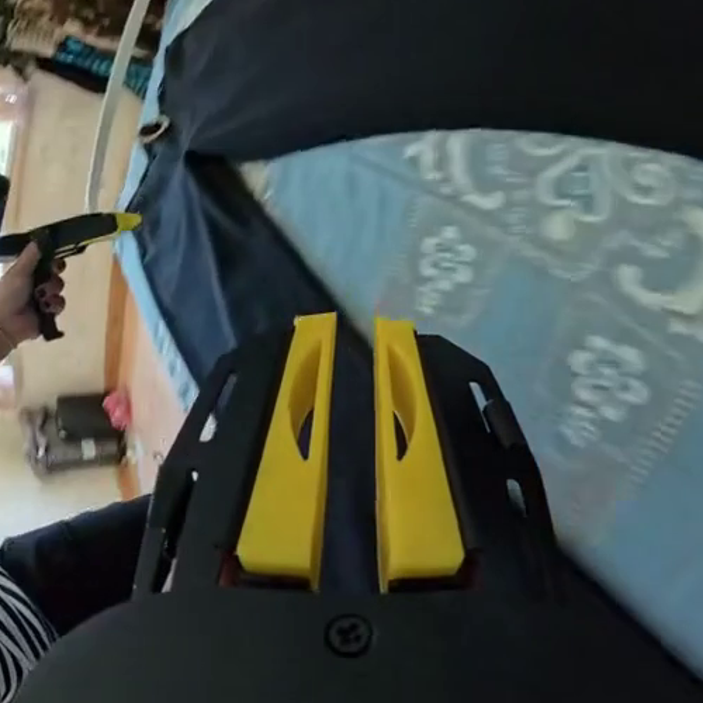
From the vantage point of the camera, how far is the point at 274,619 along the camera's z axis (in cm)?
4.8

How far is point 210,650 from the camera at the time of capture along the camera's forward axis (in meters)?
0.04

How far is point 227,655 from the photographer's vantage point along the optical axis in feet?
0.14

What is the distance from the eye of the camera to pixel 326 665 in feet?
0.14

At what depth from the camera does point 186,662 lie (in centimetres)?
4.2

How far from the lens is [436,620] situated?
0.158ft

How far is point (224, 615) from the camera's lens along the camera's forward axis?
48mm
